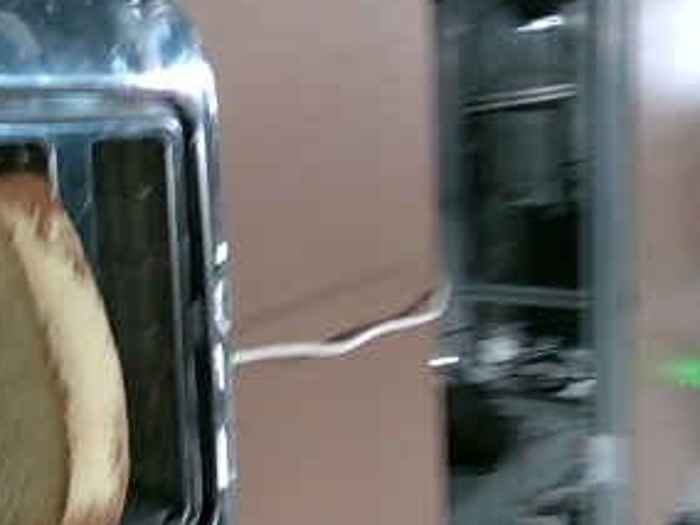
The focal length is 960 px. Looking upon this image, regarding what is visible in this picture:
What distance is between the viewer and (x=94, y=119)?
29.8 centimetres

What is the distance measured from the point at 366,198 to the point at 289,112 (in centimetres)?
12.2

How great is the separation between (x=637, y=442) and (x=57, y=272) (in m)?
1.540

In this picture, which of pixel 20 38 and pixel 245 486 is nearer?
pixel 20 38

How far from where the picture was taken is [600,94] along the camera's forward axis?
1.471 metres

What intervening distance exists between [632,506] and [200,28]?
4.394ft

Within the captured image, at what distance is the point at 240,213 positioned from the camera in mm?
647

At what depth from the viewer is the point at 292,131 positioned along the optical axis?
693mm

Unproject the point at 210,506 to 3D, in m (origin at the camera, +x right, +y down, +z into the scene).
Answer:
(-0.053, 0.093, 0.359)

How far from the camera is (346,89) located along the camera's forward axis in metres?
0.750

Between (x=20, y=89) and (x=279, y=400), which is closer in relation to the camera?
(x=20, y=89)

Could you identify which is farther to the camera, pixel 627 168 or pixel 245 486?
pixel 627 168

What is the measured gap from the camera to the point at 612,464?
1607 millimetres

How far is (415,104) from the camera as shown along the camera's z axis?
0.845 m

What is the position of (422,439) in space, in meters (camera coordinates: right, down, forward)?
(0.067, 0.165, 0.891)

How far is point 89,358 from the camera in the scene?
25.3cm

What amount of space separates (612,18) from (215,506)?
48.86 inches
